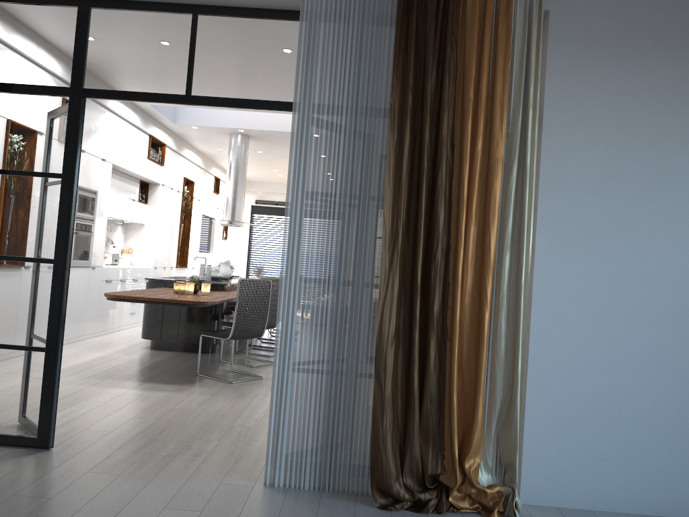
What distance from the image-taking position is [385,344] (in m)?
3.04

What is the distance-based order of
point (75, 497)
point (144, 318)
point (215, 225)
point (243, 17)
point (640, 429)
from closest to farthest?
point (75, 497)
point (640, 429)
point (243, 17)
point (144, 318)
point (215, 225)

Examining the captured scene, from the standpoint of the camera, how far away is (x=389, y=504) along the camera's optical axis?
2971 millimetres

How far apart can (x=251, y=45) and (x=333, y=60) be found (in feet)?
1.98

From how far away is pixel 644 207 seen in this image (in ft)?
10.7

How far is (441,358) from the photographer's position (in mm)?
3138

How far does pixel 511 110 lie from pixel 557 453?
1866 millimetres

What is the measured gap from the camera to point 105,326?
8.44 metres

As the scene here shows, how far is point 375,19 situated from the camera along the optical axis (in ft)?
10.8

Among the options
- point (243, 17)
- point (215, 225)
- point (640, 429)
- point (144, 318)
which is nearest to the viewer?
point (640, 429)

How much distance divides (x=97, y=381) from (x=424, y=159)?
12.7 feet

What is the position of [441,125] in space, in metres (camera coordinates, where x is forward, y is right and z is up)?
(3.18, 0.52, 0.63)

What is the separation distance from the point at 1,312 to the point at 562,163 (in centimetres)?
335

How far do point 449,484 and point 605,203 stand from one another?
5.61 ft

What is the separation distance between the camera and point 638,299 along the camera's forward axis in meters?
3.23

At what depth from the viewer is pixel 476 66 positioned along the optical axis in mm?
3250

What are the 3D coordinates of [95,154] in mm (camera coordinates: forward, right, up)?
(7720, -3227, 1143)

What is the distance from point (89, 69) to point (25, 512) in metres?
2.44

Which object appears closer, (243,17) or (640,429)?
(640,429)

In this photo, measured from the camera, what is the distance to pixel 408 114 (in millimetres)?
3156

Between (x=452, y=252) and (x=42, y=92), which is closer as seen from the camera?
(x=452, y=252)

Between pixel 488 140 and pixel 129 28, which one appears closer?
pixel 488 140

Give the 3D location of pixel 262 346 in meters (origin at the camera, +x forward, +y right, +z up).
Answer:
(8.31, -1.15, -1.44)
